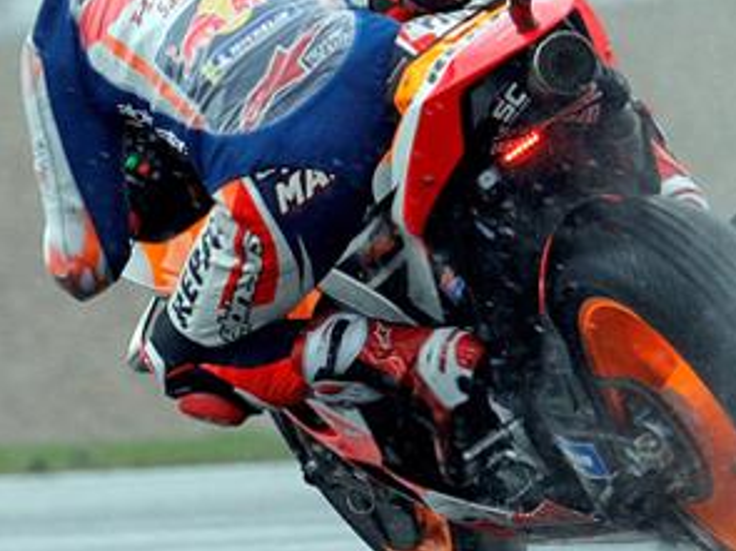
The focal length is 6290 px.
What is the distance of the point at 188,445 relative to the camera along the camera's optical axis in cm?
3006

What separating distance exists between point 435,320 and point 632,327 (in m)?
1.02

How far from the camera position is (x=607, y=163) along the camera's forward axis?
1273 cm

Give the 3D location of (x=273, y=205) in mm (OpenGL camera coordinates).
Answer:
(-193, 143, -12834)

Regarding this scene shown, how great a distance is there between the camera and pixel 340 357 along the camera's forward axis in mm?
13548

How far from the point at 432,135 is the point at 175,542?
742 cm

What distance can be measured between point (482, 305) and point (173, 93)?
0.93m

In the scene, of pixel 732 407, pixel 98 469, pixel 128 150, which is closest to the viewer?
pixel 732 407

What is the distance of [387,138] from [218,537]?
6.92 m

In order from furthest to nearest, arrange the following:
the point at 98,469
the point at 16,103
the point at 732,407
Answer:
the point at 16,103 > the point at 98,469 > the point at 732,407

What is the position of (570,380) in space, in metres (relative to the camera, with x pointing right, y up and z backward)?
(0.41, -0.21, -12.66)

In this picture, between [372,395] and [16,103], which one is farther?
[16,103]

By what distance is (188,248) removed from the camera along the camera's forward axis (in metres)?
14.3

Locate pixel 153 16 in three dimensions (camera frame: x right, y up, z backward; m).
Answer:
(-0.46, 0.56, -13.52)

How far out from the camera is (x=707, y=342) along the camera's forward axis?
12.0 metres

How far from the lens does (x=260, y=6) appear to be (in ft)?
43.2

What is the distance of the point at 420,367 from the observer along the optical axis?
13.2 metres

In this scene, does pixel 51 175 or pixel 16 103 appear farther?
pixel 16 103

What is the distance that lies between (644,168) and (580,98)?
1.70ft

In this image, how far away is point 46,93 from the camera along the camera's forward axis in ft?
45.9

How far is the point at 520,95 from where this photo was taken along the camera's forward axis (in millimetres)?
12234

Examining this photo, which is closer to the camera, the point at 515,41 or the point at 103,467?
the point at 515,41

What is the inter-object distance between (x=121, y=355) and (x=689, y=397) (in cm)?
2442
